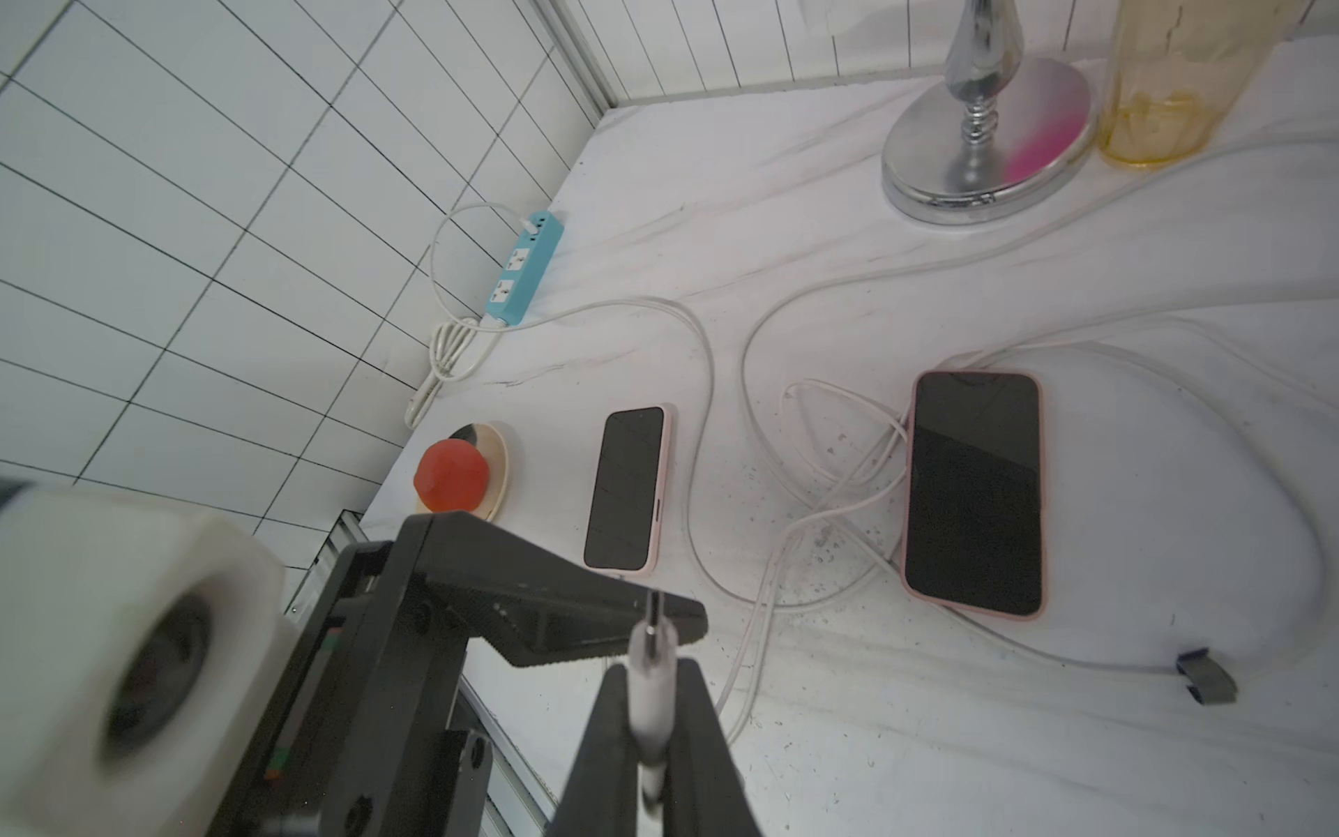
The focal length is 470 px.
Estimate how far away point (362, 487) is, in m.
0.683
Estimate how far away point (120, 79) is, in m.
0.422
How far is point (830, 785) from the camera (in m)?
0.291
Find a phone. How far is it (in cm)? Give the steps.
Pixel: (973, 492)
Edges: (973, 371), (973, 609)
Apparent size = 609 - 371 = 238 px
Physical size ≈ 14.8 cm
Depth = focal length · physical size / apparent size = 470 · 14.8 / 238 = 29.2 cm
